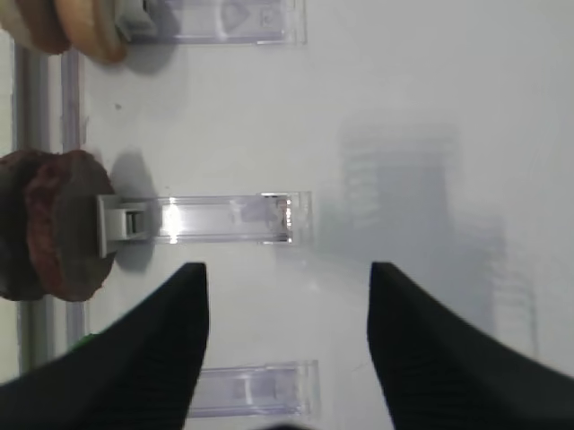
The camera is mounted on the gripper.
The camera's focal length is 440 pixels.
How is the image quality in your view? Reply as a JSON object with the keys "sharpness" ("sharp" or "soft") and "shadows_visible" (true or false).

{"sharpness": "soft", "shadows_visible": true}

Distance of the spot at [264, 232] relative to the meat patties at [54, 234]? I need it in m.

0.139

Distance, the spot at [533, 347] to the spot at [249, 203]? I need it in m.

0.233

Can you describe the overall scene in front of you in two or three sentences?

I'm looking at a pale, smooth surface with clear plastic strips on it. Along the left edge are dark brown patty-like discs, tan bun-like pieces above them, and a bit of something green below. Two dark gripper fingers reach in from the bottom of the view.

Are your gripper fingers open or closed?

Open

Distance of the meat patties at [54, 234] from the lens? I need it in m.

0.229

